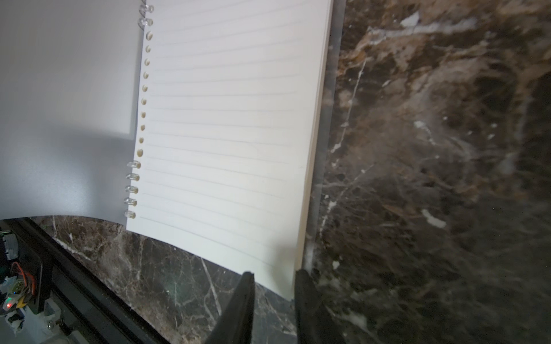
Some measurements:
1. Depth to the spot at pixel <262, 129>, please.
Approx. 116 mm.
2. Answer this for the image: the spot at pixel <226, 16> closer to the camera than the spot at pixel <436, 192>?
No.
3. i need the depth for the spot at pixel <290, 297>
Approx. 109 mm.
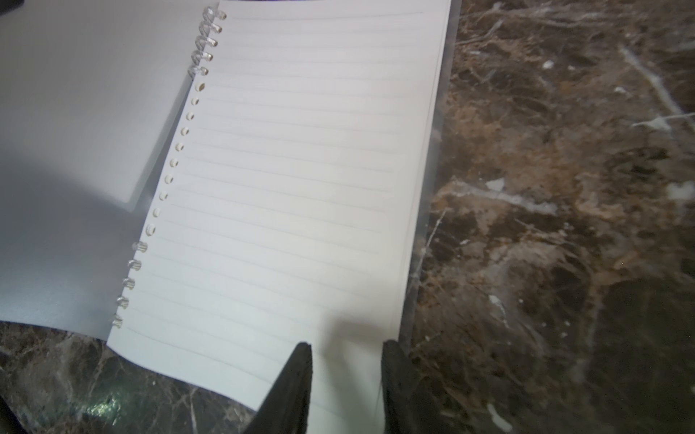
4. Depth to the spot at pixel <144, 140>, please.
Approx. 160 mm.
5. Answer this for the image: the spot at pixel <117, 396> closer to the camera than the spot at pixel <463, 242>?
No.
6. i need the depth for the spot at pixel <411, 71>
Approx. 124 mm.
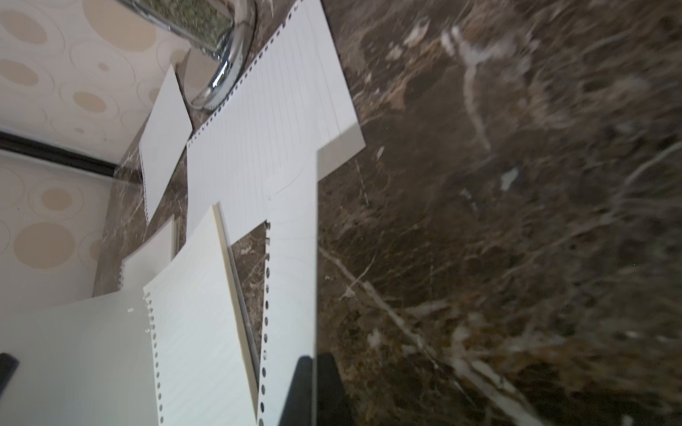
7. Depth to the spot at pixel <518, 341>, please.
Approx. 110 mm.
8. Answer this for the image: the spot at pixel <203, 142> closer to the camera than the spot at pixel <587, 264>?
No.
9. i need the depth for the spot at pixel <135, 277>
Approx. 384 mm.
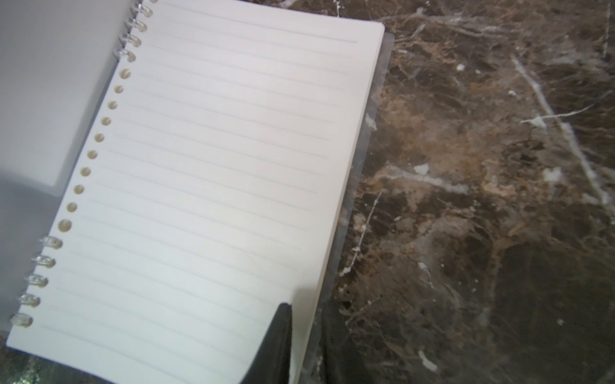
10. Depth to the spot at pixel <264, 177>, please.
Approx. 115 mm.
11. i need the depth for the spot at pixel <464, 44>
Approx. 119 mm.
